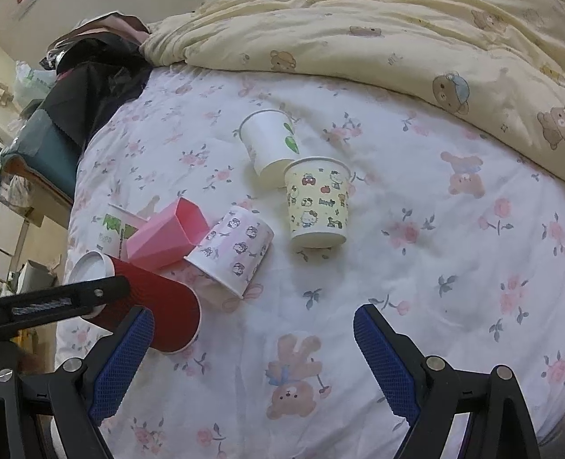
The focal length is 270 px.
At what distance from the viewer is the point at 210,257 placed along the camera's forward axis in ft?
0.761

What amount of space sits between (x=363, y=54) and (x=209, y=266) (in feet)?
1.108

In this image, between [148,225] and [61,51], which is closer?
[148,225]

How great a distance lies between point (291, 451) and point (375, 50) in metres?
0.456

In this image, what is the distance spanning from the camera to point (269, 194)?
1.080 feet

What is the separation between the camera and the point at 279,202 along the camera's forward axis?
0.317 m

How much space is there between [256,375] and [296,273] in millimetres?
106

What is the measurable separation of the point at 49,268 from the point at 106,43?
4.484 ft

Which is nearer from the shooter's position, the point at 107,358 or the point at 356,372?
the point at 107,358

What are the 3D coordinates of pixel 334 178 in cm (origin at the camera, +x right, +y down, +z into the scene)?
(4.8, -4.7, 24.4)

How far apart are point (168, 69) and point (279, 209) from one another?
2.411 feet

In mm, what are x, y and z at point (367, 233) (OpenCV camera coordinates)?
(85, 4, 263)

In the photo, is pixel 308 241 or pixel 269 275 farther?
pixel 269 275

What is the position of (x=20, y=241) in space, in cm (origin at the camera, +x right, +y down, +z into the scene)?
(-243.3, 9.8, 166.4)

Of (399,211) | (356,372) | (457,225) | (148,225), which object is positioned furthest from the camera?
(148,225)

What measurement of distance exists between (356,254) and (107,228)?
30.7 centimetres

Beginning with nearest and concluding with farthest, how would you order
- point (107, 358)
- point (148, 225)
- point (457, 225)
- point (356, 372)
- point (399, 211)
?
point (107, 358)
point (356, 372)
point (457, 225)
point (399, 211)
point (148, 225)

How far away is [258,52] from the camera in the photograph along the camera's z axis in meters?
0.423

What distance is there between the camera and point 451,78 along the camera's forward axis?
24.0 centimetres

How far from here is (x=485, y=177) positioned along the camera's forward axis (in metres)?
0.229

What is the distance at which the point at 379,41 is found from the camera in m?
0.305

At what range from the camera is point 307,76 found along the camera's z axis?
40.8cm

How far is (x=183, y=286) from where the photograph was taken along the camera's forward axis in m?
0.274
